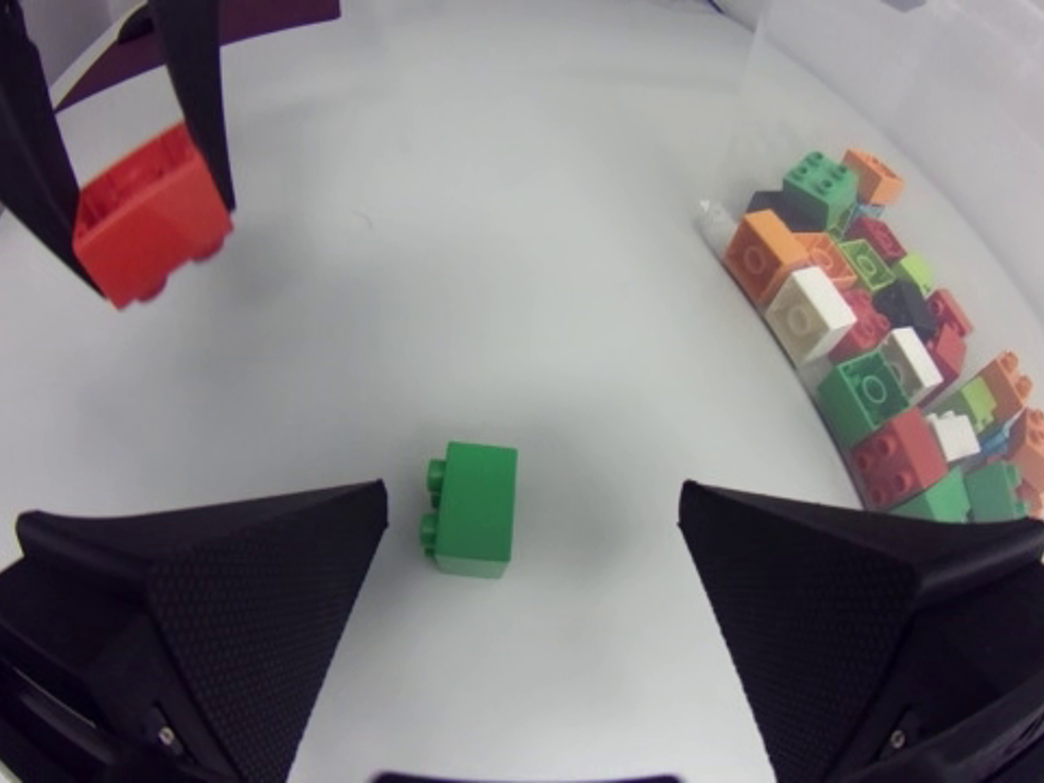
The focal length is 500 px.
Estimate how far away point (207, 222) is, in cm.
7.9
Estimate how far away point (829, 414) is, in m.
0.184
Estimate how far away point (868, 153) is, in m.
0.129
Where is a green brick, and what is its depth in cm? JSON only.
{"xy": [477, 507], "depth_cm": 12.2}
